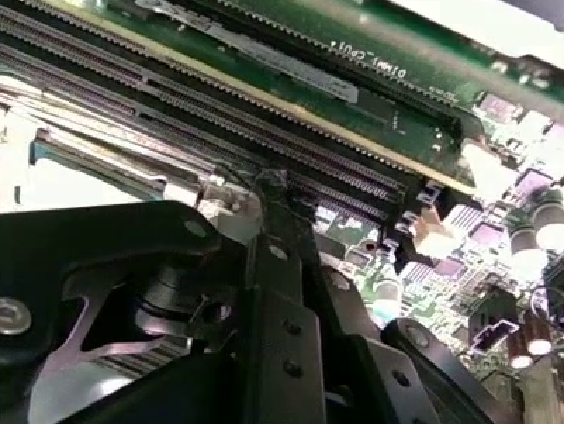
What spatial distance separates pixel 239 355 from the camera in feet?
0.273

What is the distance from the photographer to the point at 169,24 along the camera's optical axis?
0.359ft

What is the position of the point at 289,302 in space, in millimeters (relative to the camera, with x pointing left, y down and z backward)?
(-1, 16, -96)

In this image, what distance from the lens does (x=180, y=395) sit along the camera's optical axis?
2.93 inches

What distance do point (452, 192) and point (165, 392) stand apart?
8.1 cm

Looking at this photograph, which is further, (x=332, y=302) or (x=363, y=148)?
(x=363, y=148)

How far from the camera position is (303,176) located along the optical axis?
0.488ft

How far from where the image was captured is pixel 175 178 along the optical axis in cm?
15.8

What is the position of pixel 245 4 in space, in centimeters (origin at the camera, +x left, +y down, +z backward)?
(0.8, -4.5, -12.5)

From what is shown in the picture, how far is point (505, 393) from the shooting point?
0.584 ft

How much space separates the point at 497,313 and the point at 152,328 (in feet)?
0.326

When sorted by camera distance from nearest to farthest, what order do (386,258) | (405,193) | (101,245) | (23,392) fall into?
(23,392) < (101,245) < (405,193) < (386,258)

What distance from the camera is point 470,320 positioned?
16.9 centimetres

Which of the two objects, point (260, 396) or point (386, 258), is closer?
point (260, 396)

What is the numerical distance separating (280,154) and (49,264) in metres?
0.080

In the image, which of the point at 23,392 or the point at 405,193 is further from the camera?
the point at 405,193

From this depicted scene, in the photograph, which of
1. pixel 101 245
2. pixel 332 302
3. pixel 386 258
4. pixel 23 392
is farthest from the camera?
pixel 386 258

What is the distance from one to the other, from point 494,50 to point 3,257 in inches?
2.65

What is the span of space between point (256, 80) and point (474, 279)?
9.3 centimetres

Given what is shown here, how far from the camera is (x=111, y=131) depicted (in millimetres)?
150

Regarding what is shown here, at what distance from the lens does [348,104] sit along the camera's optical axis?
11.2cm

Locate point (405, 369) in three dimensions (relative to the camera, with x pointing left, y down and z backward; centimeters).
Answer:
(-2.1, 2.7, -9.5)

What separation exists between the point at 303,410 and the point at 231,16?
0.089 m
